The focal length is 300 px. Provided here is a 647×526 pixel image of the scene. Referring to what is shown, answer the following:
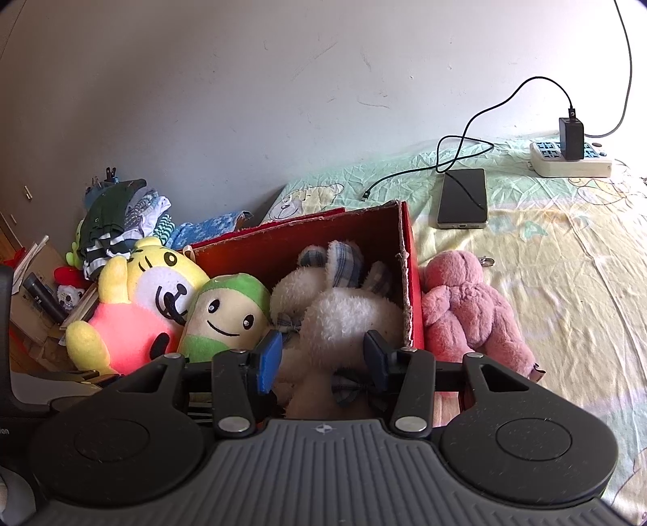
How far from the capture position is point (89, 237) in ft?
1.98

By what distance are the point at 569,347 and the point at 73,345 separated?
16.73 inches

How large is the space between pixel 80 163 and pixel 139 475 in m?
1.24

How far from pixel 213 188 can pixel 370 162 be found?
0.44 metres

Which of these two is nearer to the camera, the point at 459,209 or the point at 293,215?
the point at 459,209

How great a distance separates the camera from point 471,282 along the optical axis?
0.26 meters

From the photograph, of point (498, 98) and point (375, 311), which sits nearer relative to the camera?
point (375, 311)

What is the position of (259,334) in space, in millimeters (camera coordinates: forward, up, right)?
(252, -62, -57)

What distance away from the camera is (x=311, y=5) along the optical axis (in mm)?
438

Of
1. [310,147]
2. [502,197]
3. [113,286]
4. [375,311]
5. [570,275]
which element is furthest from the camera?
[310,147]

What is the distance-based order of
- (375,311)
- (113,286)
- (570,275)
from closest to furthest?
(375,311), (113,286), (570,275)

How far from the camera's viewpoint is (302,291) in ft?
0.78

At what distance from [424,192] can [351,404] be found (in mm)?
409

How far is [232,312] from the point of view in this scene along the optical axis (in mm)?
240

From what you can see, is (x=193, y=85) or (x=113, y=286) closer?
(x=113, y=286)

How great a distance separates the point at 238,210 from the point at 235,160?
155mm

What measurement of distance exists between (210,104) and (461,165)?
23.05 inches

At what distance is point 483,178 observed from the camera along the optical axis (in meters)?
0.44

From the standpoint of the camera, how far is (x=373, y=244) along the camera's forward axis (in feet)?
0.88

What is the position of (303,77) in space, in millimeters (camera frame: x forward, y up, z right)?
(556, 395, -46)

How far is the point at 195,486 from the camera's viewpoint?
0.04 meters

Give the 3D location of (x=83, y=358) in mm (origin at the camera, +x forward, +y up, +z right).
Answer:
(170, -74, -188)

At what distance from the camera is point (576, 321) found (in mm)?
220
